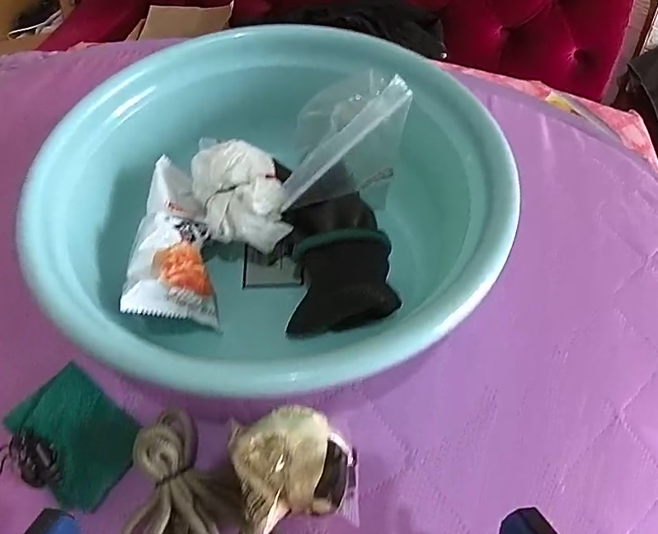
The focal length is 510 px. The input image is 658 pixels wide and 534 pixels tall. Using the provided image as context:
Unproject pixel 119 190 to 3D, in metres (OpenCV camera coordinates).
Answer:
(-0.140, -0.056, 0.323)

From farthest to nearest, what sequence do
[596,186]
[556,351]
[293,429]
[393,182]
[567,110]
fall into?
[567,110] > [596,186] > [393,182] > [556,351] > [293,429]

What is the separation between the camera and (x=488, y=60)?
41.50 inches

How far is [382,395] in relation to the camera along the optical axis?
281 mm

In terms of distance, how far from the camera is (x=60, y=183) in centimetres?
26.7

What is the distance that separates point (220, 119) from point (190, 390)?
23.4cm

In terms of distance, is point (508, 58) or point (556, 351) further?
point (508, 58)

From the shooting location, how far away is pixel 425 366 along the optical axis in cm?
29.1

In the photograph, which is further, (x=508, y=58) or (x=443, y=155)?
(x=508, y=58)

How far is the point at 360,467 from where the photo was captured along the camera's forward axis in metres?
0.256

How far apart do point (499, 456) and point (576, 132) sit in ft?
1.055

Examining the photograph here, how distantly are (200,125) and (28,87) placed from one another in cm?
26.3

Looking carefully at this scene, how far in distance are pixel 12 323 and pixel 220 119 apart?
0.680 feet

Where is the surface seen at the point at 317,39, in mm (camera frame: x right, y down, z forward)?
(-5, -163, 336)

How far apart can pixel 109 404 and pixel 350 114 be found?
222 millimetres

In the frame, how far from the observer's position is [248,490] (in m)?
0.215

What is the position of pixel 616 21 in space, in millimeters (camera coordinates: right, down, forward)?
(643, -588, 918)

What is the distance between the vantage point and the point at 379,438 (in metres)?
0.265

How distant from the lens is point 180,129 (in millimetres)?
346

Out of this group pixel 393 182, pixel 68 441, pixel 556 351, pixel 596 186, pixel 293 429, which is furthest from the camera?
pixel 596 186

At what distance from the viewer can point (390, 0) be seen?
0.949m

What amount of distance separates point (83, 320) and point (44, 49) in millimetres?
977

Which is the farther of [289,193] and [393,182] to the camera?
[393,182]
